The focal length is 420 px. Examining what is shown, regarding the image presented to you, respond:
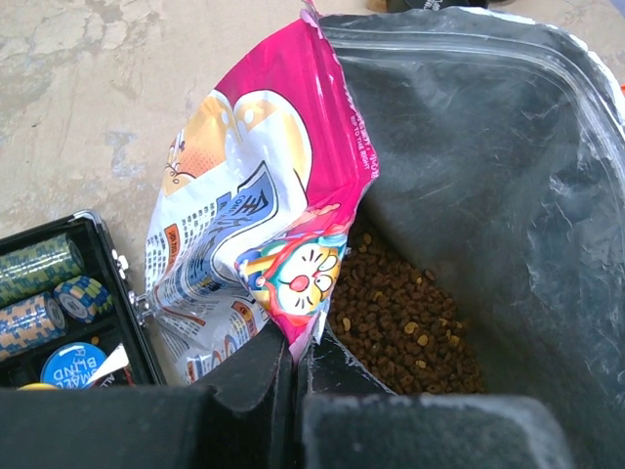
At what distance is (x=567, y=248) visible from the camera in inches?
7.62

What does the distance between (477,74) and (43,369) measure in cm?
37.7

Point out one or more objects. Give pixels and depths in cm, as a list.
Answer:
- kibble (397, 327): 32.0 cm

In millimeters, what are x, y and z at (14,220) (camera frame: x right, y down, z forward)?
(-279, -13, 397)

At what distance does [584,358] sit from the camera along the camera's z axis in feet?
0.630

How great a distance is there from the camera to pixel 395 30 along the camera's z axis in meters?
0.170

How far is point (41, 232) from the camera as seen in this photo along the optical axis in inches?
14.36

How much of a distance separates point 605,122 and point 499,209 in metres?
0.080

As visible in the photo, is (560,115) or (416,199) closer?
(560,115)

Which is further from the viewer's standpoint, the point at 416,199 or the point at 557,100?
the point at 416,199

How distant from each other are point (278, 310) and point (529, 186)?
16.2cm

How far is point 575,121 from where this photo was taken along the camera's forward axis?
0.562 feet

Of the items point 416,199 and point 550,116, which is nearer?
point 550,116

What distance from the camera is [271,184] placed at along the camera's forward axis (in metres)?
0.142

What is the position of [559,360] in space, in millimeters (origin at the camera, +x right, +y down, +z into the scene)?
(127, 65, 210)

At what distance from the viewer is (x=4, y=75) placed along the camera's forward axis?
0.447 m

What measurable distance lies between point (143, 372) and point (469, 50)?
0.319 metres

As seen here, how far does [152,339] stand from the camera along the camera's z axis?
0.373 meters
